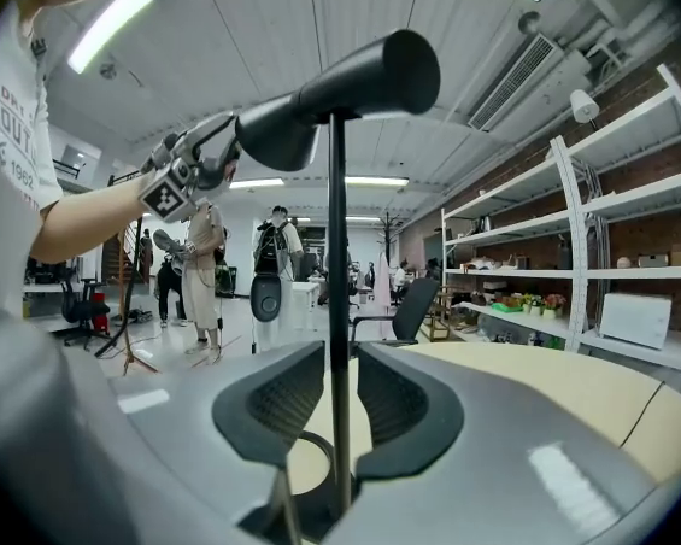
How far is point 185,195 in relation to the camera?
21.1cm

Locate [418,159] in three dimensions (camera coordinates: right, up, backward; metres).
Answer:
(1.272, 1.802, -2.470)

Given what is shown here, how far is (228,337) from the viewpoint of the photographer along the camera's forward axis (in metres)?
2.28

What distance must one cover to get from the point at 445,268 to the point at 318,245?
2.98m

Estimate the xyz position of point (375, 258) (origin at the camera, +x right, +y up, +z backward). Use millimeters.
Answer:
(908, 354, -4642)

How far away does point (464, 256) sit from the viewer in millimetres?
2646

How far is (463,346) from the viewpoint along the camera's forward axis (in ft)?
1.97

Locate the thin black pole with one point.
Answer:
(336, 312)

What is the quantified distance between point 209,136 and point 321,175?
11.572ft

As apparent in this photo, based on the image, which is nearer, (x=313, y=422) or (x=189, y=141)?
(x=189, y=141)

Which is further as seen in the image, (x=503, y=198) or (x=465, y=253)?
(x=465, y=253)

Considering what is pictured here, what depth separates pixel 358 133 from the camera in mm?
2060

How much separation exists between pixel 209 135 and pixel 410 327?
43.93 inches

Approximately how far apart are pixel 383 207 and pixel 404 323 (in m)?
3.92

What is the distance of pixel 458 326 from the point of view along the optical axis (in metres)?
2.19

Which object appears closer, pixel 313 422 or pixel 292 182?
pixel 313 422

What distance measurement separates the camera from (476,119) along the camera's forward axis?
4.043 ft

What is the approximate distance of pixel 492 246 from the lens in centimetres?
213.1
